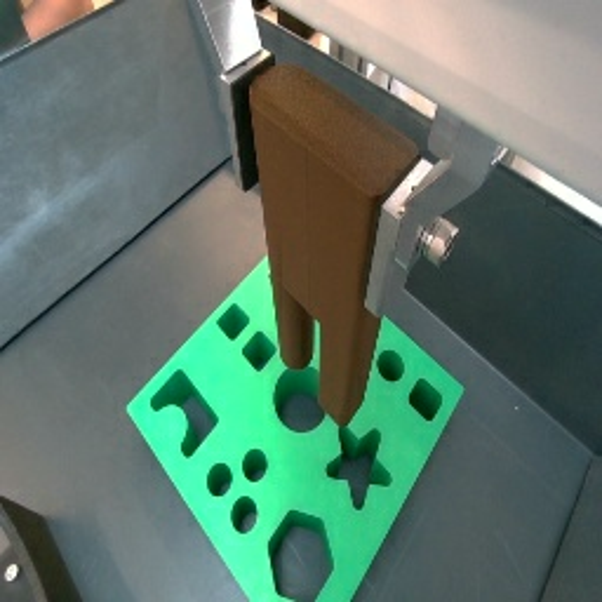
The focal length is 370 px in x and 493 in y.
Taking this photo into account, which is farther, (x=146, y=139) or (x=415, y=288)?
(x=146, y=139)

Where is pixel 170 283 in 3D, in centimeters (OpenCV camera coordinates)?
(-15.9, -1.7, 47.2)

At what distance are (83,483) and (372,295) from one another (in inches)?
14.29

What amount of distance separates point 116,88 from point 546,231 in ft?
1.730

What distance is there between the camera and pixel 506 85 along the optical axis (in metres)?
0.066

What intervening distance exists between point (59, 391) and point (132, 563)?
172mm

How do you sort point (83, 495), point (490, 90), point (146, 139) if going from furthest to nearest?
point (146, 139) → point (83, 495) → point (490, 90)

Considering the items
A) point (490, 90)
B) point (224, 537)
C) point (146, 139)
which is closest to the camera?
point (490, 90)

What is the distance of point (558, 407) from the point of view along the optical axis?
38.2 centimetres

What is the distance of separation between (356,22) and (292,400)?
1.119 feet

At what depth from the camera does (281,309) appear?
0.660ft

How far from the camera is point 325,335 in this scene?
17.3 centimetres

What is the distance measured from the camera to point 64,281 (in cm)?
46.3

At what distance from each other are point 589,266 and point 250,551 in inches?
13.32

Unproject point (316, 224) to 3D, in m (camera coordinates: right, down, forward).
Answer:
(0.008, -0.021, 0.136)

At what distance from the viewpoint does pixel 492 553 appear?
1.102 ft

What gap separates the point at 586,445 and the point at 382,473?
0.227 m

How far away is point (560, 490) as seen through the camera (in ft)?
1.179

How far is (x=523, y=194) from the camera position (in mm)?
328

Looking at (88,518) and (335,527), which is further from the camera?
(88,518)

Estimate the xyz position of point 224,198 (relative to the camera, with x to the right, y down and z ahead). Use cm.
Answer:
(-10.2, -11.2, 53.8)

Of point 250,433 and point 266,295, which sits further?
point 266,295

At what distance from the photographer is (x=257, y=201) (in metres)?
0.535
